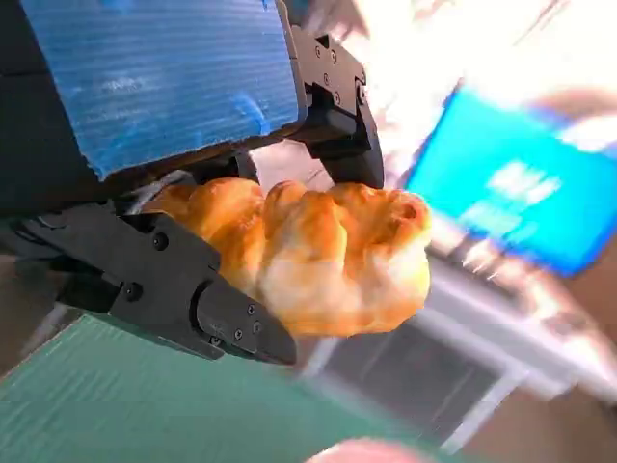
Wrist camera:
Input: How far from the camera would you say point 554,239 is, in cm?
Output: about 113 cm
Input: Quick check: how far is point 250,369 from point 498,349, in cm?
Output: about 84 cm
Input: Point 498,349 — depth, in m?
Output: about 1.03 m
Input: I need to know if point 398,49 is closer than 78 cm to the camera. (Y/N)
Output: N
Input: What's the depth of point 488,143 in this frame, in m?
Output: about 1.09 m
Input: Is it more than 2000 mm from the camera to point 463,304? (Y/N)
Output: N
